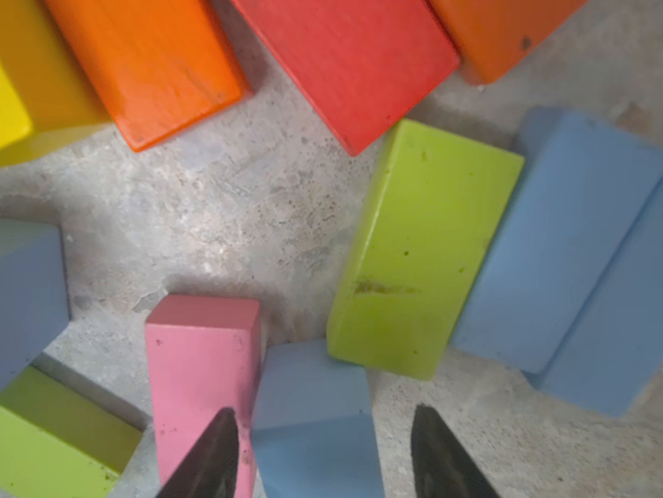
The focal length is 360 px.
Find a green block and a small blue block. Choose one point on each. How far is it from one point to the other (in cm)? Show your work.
Green block: pixel (422, 244), depth: about 8.9 cm
Small blue block: pixel (315, 455), depth: about 8.8 cm
Gap across the image: about 5.4 cm
Depth gap = 8.9 - 8.8 = 0.1 cm
Straight-line distance = sqrt(gap across the image^2 + depth gap^2) = sqrt(5.4^2 + 0.1^2) = 5.4 cm
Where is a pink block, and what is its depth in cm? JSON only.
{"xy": [198, 366], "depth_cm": 9.7}
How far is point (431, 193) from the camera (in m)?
0.09
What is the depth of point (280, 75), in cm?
9.1
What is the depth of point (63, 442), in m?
0.11
